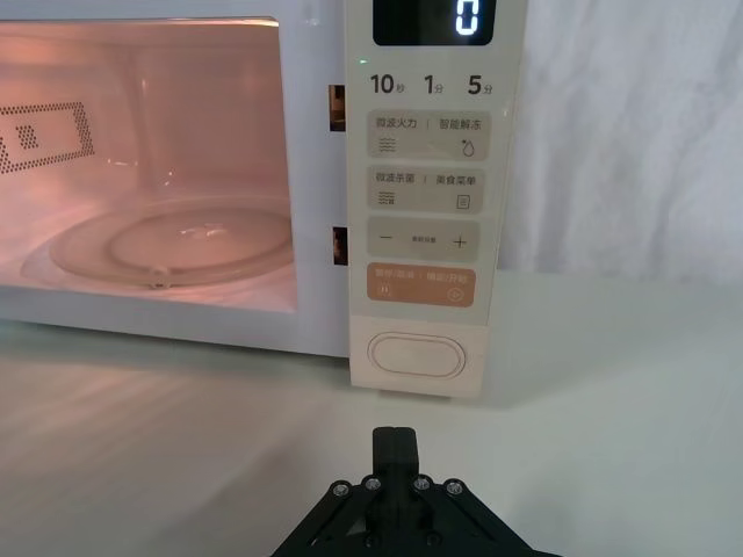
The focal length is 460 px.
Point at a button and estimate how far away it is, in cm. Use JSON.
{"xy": [416, 356], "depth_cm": 27.0}
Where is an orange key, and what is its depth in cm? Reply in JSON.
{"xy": [423, 284], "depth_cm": 24.9}
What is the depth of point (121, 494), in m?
0.229
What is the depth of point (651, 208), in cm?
51.0
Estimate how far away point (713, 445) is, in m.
0.265
